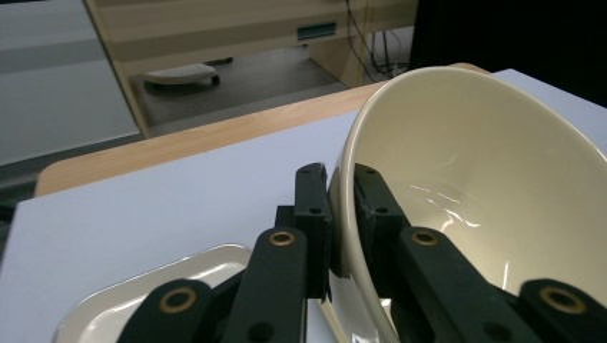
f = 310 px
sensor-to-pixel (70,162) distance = 0.417 meters.
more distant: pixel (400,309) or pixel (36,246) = Pixel (36,246).
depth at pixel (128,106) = 1.276 meters.
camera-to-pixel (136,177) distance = 0.365 meters.
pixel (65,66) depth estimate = 1.088 meters.
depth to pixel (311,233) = 0.076 meters.
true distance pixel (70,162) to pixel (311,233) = 0.467 meters.
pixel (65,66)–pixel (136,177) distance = 1.042 meters.
